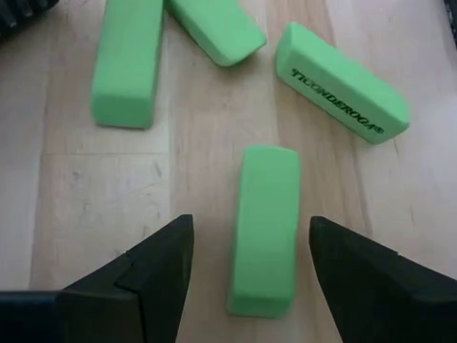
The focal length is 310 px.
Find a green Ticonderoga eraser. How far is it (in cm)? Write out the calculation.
Location: (331, 80)
Edges: (279, 43), (403, 130)
Apparent size = √((403 - 279)² + (130 - 43)²) = 151 px
Real size ≈ 5.8 cm
Distance = focal length · real size / apparent size = 310 · 5.8 / 151 = 11.9 cm
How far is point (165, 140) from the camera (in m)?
0.119
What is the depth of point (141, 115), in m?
0.113
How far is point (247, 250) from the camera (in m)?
0.103
